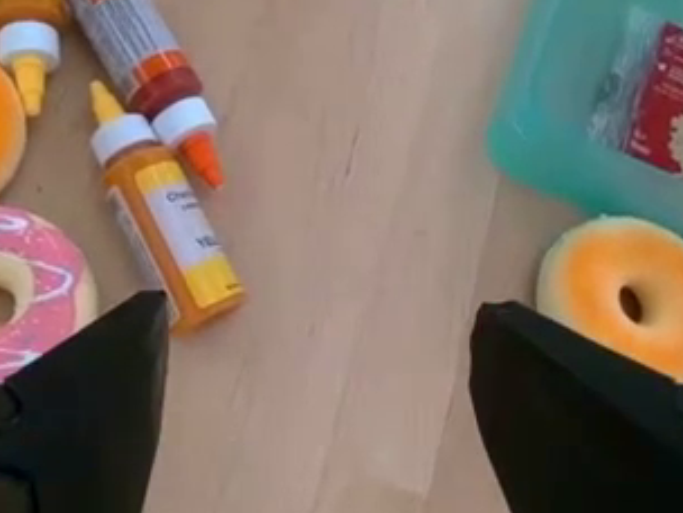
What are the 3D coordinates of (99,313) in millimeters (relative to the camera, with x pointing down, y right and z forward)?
(25, -106, 312)

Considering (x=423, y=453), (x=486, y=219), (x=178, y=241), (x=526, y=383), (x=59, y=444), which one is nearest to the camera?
(x=59, y=444)

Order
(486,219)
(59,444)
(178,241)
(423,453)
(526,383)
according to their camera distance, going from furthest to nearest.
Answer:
1. (486,219)
2. (423,453)
3. (178,241)
4. (526,383)
5. (59,444)

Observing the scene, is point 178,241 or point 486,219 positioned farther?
point 486,219

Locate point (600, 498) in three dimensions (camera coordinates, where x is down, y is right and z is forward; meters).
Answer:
(0.024, 0.025, 0.078)

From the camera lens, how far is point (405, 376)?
339 millimetres

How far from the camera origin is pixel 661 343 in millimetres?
343

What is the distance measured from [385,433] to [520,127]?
147 mm

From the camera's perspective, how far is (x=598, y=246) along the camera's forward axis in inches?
13.71

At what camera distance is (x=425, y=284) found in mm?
352

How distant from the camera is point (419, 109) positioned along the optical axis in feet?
1.23

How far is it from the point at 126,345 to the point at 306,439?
0.25m

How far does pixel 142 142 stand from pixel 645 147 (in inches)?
9.88

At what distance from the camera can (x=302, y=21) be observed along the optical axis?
0.37 meters

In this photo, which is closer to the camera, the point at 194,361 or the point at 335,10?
the point at 194,361

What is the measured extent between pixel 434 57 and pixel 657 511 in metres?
0.34

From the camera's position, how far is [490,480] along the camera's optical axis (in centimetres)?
33.7

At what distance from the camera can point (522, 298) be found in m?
0.36

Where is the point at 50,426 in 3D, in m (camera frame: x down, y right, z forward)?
(0.015, -0.026, 0.064)

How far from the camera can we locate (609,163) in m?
0.32

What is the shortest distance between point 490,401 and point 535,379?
1.4 centimetres

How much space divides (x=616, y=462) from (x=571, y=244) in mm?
287

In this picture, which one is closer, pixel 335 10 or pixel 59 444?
pixel 59 444
